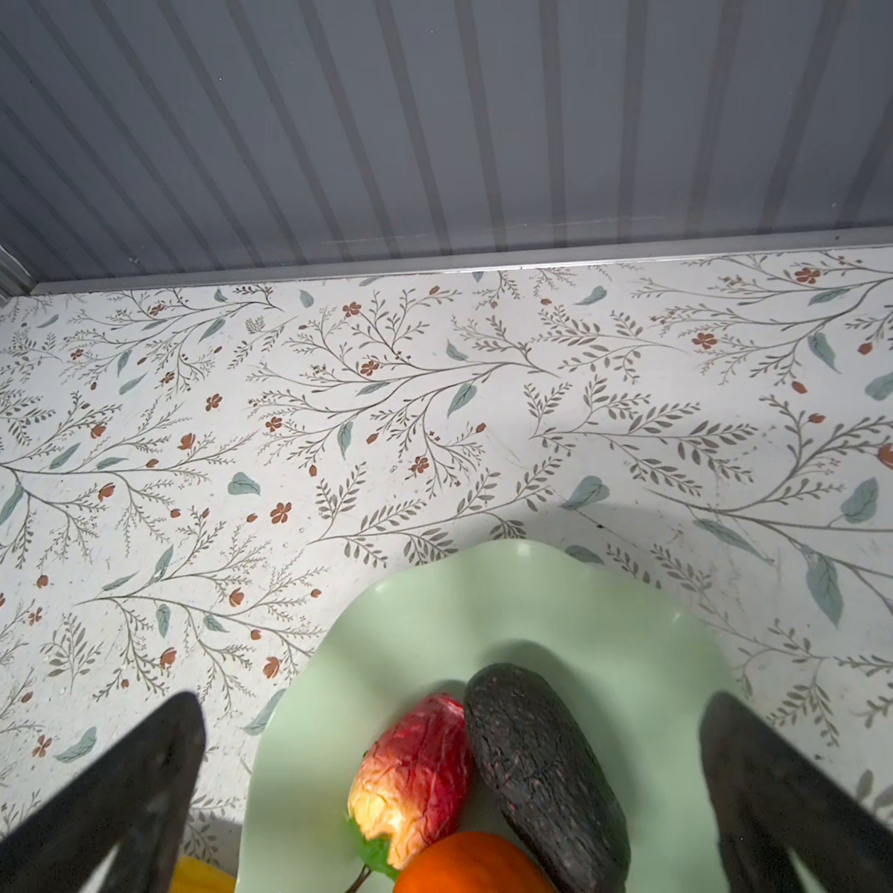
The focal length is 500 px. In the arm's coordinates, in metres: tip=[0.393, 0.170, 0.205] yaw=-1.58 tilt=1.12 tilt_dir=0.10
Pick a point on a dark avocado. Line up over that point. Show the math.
Dark avocado: at (541, 765)
Spot straight below the gripper: (526, 783)
Offset right in the picture ≈ 0.007 m
Offset up in the picture ≈ 0.006 m
Picture right, in the arm's axes = (cos(yaw), sin(yaw)) = (cos(-1.58), sin(-1.58)) = (-0.009, -1.000)
Picture up, in the arm's axes = (-sin(yaw), cos(yaw)) = (1.000, -0.009)
Move = offset right × picture right + offset up × picture up = 0.007 × (-0.009, -1.000) + 0.006 × (1.000, -0.009) = (0.006, -0.007) m
New position = tip + move = (0.393, 0.170) + (0.006, -0.007) = (0.399, 0.163) m
Length of the move = √(0.006² + (-0.007)²) = 0.009 m
Lined up before the move (within 0.02 m)? 0.009 < 0.02, so yes
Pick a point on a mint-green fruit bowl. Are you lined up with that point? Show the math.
Mint-green fruit bowl: at (429, 626)
Spot straight below the gripper: (526, 783)
Offset right in the picture ≈ -0.045 m
Offset up in the picture ≈ 0.067 m
Picture right, in the arm's axes = (cos(yaw), sin(yaw)) = (cos(-1.58), sin(-1.58)) = (-0.009, -1.000)
Picture up, in the arm's axes = (-sin(yaw), cos(yaw)) = (1.000, -0.009)
Move = offset right × picture right + offset up × picture up = -0.045 × (-0.009, -1.000) + 0.067 × (1.000, -0.009) = (0.067, 0.044) m
New position = tip + move = (0.393, 0.170) + (0.067, 0.044) = (0.460, 0.214) m
Length of the move = √(0.067² + 0.044²) = 0.080 m
Lined up (within 0.02 m)? 0.080 ≥ 0.02, so no
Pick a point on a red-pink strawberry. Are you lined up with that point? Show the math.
Red-pink strawberry: at (418, 772)
Spot straight below the gripper: (526, 783)
Offset right in the picture ≈ -0.047 m
Offset up in the picture ≈ 0.006 m
Picture right, in the arm's axes = (cos(yaw), sin(yaw)) = (cos(-1.58), sin(-1.58)) = (-0.009, -1.000)
Picture up, in the arm's axes = (-sin(yaw), cos(yaw)) = (1.000, -0.009)
Move = offset right × picture right + offset up × picture up = -0.047 × (-0.009, -1.000) + 0.006 × (1.000, -0.009) = (0.006, 0.047) m
New position = tip + move = (0.393, 0.170) + (0.006, 0.047) = (0.399, 0.217) m
Length of the move = √(0.006² + 0.047²) = 0.047 m
Lined up (within 0.02 m)? 0.047 ≥ 0.02, so no
